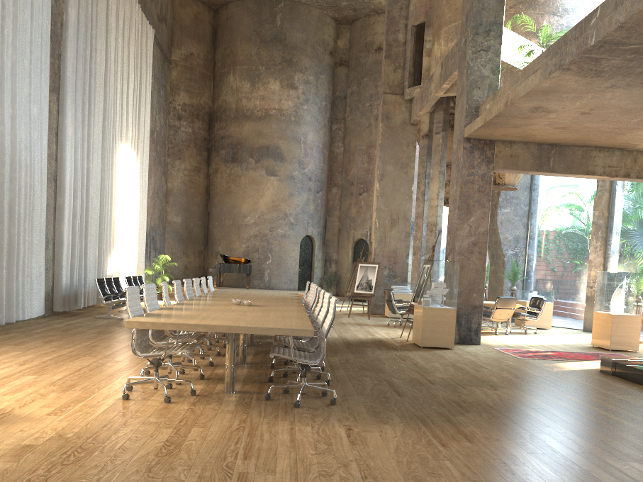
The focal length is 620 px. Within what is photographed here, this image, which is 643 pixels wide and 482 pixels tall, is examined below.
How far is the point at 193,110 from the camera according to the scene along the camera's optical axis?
2578 cm

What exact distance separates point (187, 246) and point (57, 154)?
12386 millimetres

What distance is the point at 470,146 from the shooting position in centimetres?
1180

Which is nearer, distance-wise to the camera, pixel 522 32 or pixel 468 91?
pixel 468 91

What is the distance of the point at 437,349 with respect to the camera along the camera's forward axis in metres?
10.7

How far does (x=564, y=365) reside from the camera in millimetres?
9429

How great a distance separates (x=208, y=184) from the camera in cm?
2668

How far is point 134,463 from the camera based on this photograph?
12.5 ft

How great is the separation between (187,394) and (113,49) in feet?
42.8

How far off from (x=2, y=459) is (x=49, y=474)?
0.45 meters

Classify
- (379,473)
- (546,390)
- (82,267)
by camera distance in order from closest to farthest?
(379,473), (546,390), (82,267)

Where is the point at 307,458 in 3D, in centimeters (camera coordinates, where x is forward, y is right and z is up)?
(407, -10, -147)

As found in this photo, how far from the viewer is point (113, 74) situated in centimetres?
1668

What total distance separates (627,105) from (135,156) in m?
14.1

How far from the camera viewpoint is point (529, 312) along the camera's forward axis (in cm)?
1512

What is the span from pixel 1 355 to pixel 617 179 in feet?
36.0

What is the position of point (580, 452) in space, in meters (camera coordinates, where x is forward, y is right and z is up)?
(4.55, 1.98, -1.60)

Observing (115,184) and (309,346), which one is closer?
(309,346)

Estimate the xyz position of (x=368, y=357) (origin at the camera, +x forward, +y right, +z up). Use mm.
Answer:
(9169, 699, -1740)

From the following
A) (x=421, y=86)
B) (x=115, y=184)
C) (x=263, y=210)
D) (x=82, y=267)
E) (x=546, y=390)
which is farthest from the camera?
(x=263, y=210)

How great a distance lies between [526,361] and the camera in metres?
9.61

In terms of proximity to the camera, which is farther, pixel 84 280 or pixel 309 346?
pixel 84 280

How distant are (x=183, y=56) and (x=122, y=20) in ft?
26.7
